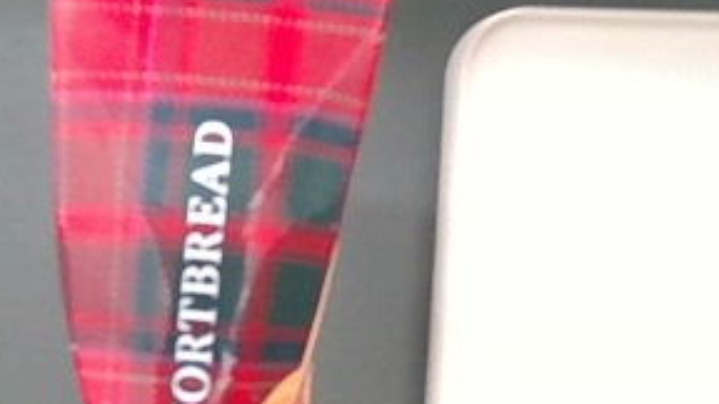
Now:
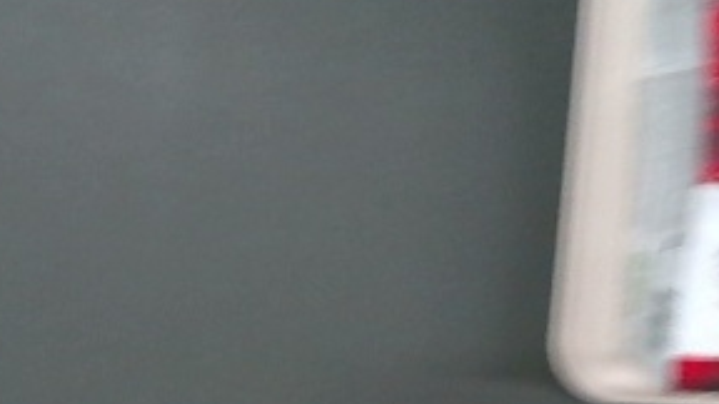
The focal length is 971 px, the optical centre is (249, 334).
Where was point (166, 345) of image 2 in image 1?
out of view
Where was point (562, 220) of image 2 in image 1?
[434, 333]
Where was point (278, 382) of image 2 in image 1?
out of view
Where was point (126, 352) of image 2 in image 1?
out of view
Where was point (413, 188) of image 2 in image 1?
hidden
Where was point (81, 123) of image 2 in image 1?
out of view
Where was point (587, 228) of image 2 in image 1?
[457, 340]
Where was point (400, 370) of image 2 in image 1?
out of view
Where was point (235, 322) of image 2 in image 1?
out of view
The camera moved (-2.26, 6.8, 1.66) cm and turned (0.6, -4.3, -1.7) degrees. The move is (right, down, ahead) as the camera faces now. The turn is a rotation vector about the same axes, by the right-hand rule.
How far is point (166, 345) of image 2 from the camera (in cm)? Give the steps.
Match in image 1: out of view, so can't triangulate
Estimated depth ≈ 53.8 cm
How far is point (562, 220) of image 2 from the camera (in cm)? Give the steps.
Match in image 1: (434, 333)
Lens distortion: small
Without the rotation = (434, 333) rotated by (-0.6, 4.3, 1.7) degrees = (511, 350)
Parallax in y = 350 - 220 = 130 px
Pixels from centre = 350 - 334 = 16 px
Depth = (focal length · move down - pixels from centre · move ahead) / parallax = (971 · 6.8 - 16 · 1.66) / 130 = (6602.8 - 26.56) / 130 = 6576.24 / 130 = 50.6 cm
